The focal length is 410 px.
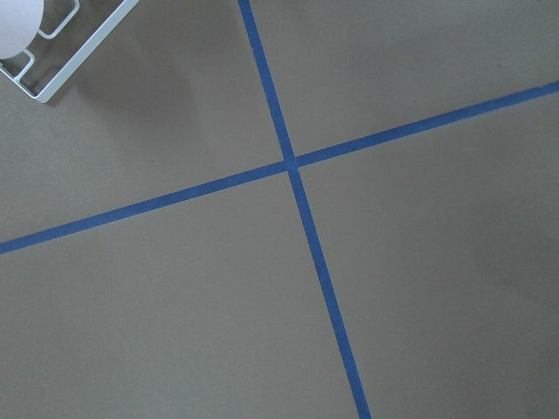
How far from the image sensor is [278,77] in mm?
382

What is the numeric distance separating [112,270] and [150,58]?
20.4cm

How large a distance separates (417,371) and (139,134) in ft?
1.09

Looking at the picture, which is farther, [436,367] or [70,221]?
[70,221]

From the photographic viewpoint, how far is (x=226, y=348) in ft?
1.20

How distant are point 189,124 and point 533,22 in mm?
334

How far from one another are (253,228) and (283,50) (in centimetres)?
17.0

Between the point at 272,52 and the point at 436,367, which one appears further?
the point at 272,52

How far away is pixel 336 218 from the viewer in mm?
370

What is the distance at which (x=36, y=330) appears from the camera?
374 millimetres

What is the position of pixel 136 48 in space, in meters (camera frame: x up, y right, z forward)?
(0.157, -0.137, 0.389)

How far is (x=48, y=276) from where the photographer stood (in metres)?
0.38

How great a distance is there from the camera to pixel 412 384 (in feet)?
1.17

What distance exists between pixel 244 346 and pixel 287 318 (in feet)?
0.15

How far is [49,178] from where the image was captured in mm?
384

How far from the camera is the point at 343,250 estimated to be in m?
0.37

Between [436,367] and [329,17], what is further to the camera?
[329,17]

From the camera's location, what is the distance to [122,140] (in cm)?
38.4

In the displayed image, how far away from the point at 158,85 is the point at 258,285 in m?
0.21

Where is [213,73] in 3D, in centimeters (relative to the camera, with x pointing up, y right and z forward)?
(13.1, -6.3, 38.4)

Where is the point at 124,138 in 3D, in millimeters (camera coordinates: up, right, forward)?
(69, -147, 384)
